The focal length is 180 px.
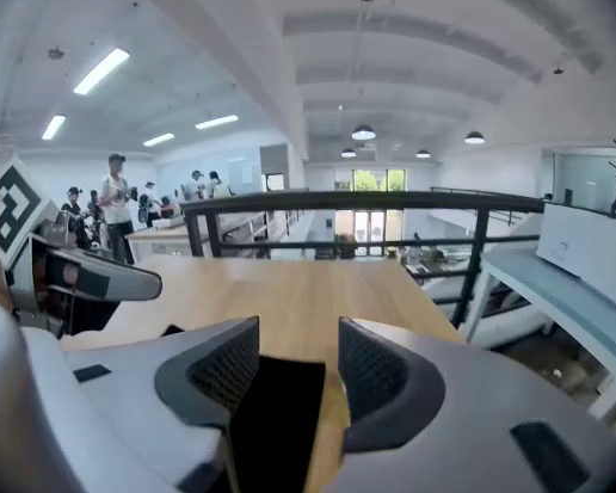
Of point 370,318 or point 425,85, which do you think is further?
point 425,85

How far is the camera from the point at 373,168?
19.270ft

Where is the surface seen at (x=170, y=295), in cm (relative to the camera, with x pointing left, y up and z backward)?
(42.4, -16.0, -46.9)

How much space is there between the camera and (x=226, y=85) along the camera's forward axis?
289.7 centimetres

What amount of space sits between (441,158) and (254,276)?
25.676 feet

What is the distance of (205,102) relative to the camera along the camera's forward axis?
3.357 m

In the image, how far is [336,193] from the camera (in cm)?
73.0

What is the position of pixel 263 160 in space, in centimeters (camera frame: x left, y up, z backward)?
(124.2, 239.1, -459.0)

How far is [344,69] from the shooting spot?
9.081 feet

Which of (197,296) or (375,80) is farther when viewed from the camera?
(375,80)

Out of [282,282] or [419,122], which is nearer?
[282,282]

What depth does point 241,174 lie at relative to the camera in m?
4.686

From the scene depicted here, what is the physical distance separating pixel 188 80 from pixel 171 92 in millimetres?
636

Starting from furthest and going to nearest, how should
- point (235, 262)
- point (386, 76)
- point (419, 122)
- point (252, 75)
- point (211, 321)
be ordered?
point (419, 122)
point (386, 76)
point (252, 75)
point (235, 262)
point (211, 321)

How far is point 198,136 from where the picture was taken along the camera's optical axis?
14.173 ft

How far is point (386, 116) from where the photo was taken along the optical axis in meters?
4.438

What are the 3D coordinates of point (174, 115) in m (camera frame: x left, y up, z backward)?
(3.731, 3.633, -3.537)

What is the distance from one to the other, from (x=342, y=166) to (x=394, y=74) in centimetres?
344.5

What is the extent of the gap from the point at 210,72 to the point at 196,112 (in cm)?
183.3

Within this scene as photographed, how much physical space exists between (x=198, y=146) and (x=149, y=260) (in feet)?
18.241

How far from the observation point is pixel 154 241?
121.5 centimetres

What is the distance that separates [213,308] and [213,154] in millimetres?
5616

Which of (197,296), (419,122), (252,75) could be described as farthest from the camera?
(419,122)
